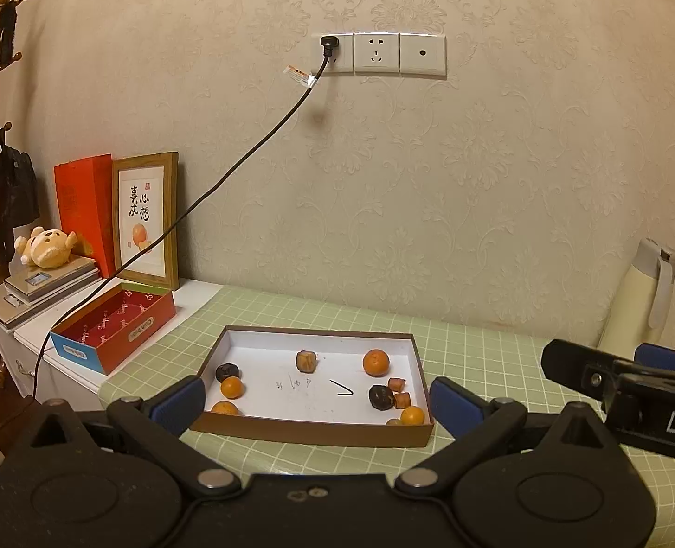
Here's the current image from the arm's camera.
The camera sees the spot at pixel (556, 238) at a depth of 58.2 cm.
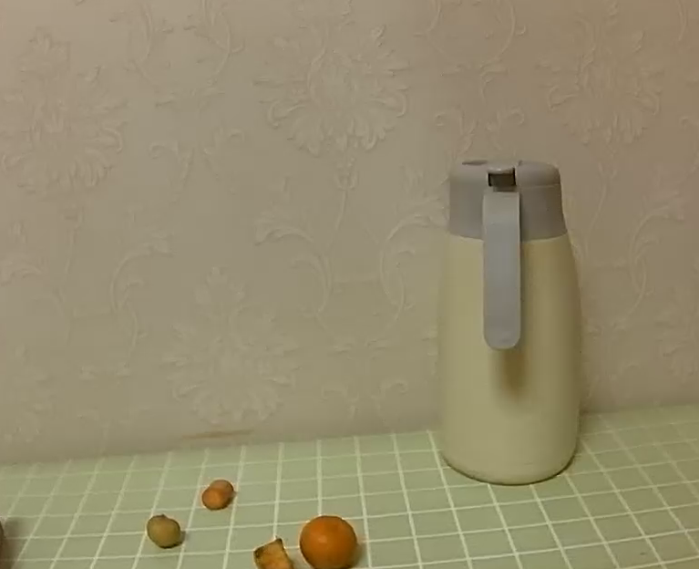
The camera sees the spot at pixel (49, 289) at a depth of 64.4 cm.
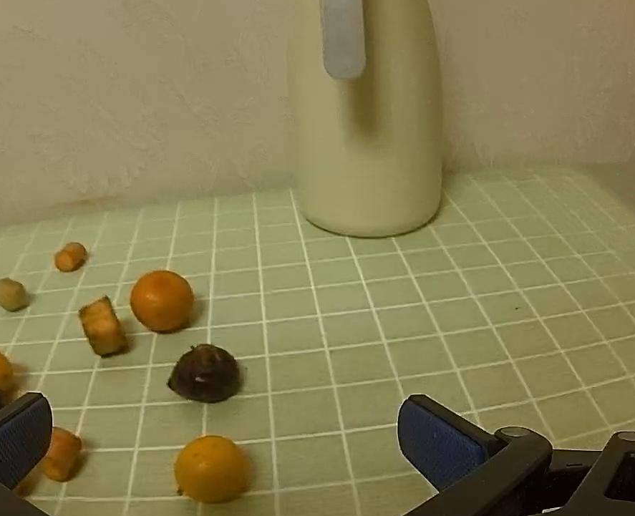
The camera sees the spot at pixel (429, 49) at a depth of 39.1 cm.
